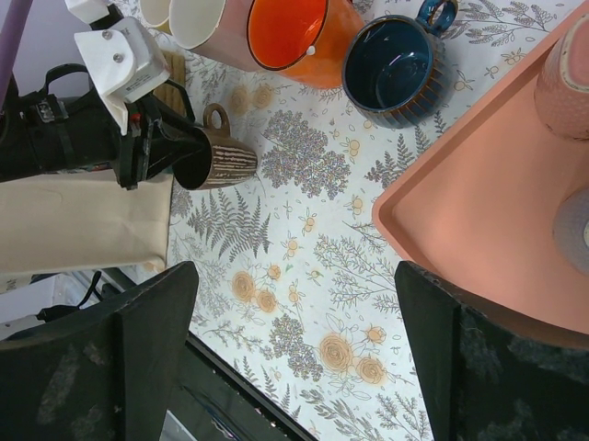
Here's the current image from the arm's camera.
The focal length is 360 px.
Give the sideways direction in the photo in which the blue mug must be moved to align with the gripper.
(1) right
(2) left
=> 2
The salmon-pink tray at (469, 213) is the goal: which vertical direction on screen gets the blue mug there?
(1) up
(2) down
=> 2
Determine whether the salmon-pink tray at (469, 213) must move left or right to become horizontally centred in the image.
(1) left
(2) right
=> 1
the spot where the flowery table cloth at (297, 307) is: what camera-relative move (left/right, up/down, forward/back) gets the salmon-pink tray at (469, 213) there?
(1) 5.6 inches to the left, 4.1 inches down and 4.9 inches forward
(2) 5.6 inches to the right, 4.1 inches up and 4.9 inches forward
(3) 5.6 inches to the left, 4.1 inches up and 4.9 inches forward
(4) 5.6 inches to the right, 4.1 inches down and 4.9 inches forward
=> 1
